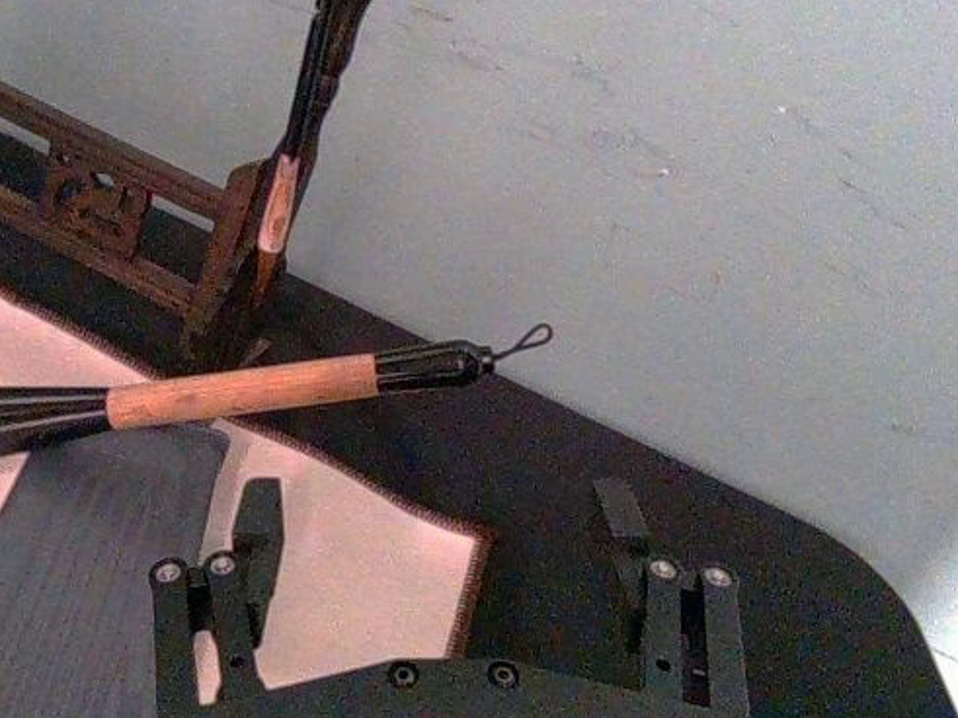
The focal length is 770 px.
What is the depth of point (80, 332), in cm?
35.8
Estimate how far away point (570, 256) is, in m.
0.441
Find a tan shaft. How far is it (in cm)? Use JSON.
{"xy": [203, 397], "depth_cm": 22.8}
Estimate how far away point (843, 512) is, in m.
0.451
